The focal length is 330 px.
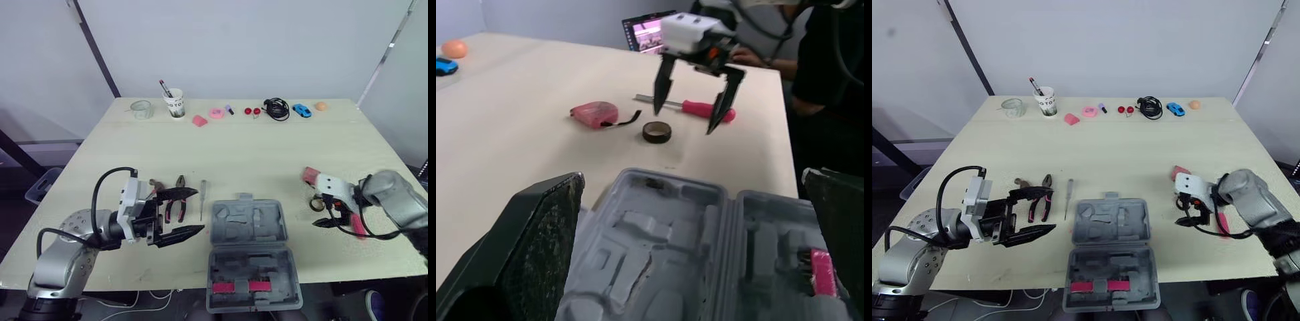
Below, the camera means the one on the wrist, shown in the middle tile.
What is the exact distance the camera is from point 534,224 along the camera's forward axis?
0.222ft

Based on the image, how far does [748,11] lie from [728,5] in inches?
0.97

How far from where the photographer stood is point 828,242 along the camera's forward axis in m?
0.088

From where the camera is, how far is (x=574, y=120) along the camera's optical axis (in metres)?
0.495

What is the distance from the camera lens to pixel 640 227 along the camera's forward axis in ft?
0.997

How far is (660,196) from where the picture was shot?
34.4 cm

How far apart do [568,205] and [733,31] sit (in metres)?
0.296

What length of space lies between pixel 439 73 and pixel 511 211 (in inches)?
27.43

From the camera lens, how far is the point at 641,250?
286 mm

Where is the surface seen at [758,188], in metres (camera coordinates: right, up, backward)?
(0.124, -0.032, -0.371)

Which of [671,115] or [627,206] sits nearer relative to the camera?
[627,206]

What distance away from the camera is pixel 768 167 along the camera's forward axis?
16.04 inches

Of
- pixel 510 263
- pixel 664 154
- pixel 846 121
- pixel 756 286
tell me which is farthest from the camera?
pixel 846 121

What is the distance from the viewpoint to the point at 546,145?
43.8 centimetres

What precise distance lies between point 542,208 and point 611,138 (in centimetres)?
38.5

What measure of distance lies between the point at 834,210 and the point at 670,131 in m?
0.374

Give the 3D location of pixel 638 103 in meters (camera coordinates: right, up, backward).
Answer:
(-0.020, 0.095, -0.545)

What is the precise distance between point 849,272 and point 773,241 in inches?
8.94

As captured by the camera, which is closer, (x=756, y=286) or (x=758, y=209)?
(x=756, y=286)

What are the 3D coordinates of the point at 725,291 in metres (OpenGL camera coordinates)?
(0.057, -0.097, -0.246)

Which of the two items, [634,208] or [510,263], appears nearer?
[510,263]

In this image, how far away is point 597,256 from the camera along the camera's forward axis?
0.920ft

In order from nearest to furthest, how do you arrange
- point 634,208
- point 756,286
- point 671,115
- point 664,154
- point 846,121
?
1. point 756,286
2. point 634,208
3. point 664,154
4. point 671,115
5. point 846,121
